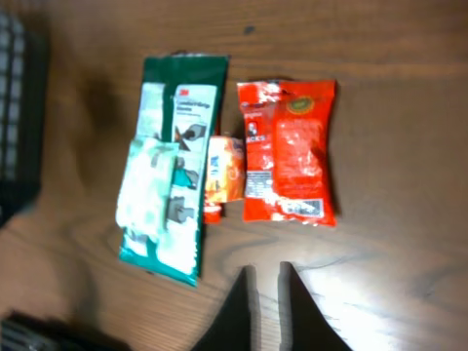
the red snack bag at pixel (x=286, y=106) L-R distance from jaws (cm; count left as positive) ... -2.6
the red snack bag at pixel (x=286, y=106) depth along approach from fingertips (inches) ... 10.7
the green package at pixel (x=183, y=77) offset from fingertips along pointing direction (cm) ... 35.7
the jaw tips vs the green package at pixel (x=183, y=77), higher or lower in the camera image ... lower
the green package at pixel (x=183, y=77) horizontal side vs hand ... left
